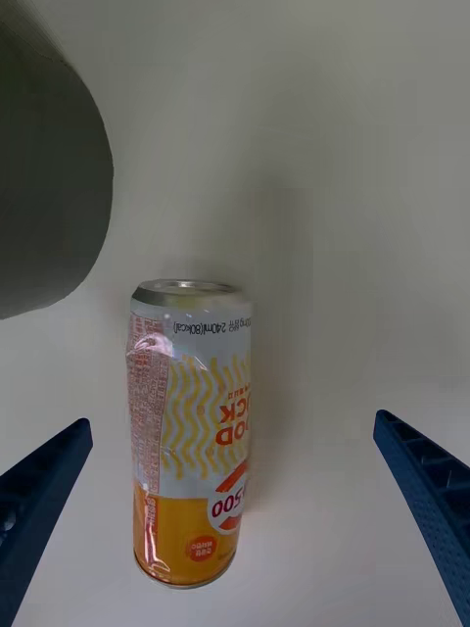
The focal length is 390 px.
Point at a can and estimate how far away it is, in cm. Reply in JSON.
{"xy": [192, 436], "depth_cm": 15.6}
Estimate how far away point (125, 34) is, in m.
0.188
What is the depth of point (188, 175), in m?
0.187
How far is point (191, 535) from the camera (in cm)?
16.4
